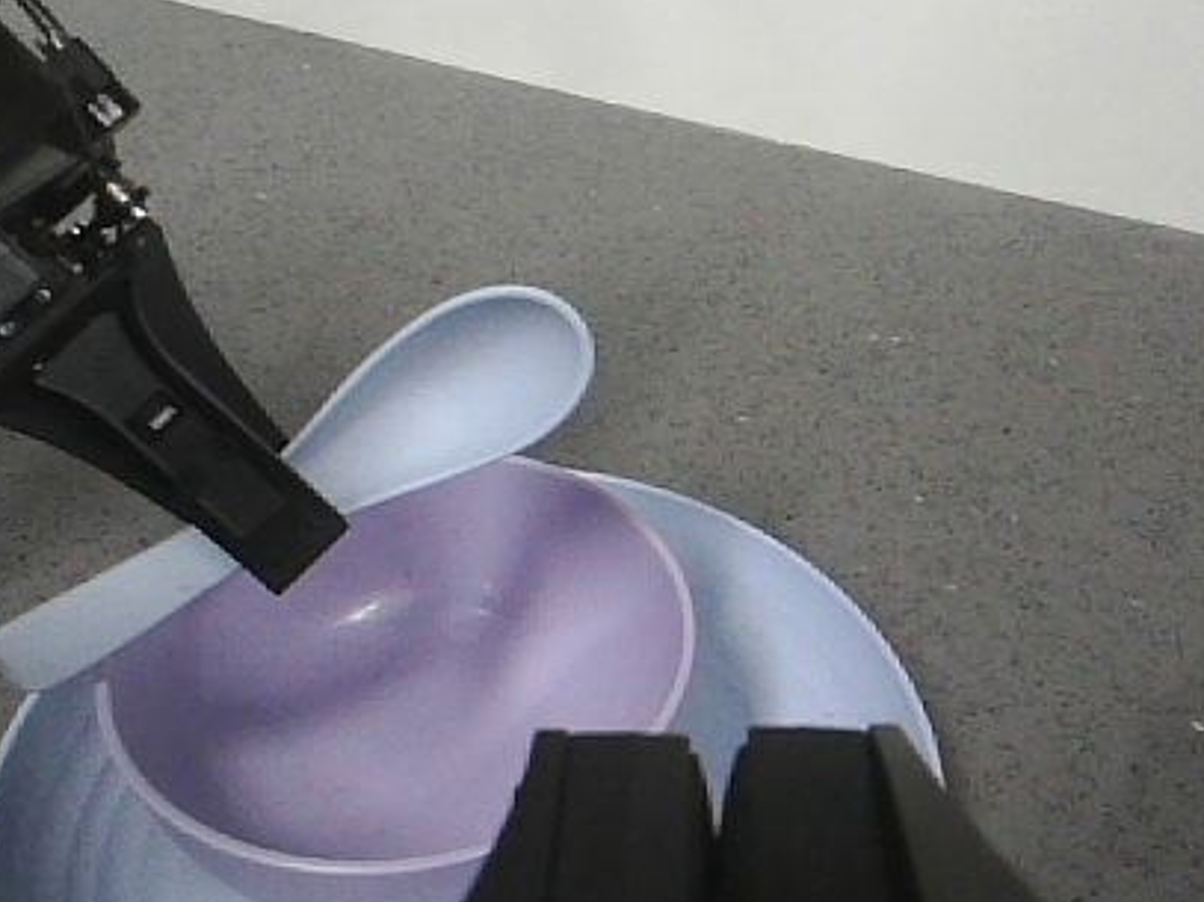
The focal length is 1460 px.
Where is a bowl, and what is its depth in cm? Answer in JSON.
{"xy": [332, 731], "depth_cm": 38.3}
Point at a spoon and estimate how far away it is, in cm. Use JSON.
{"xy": [489, 368], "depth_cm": 33.7}
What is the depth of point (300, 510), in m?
0.31
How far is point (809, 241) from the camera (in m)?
0.62
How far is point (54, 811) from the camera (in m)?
0.34
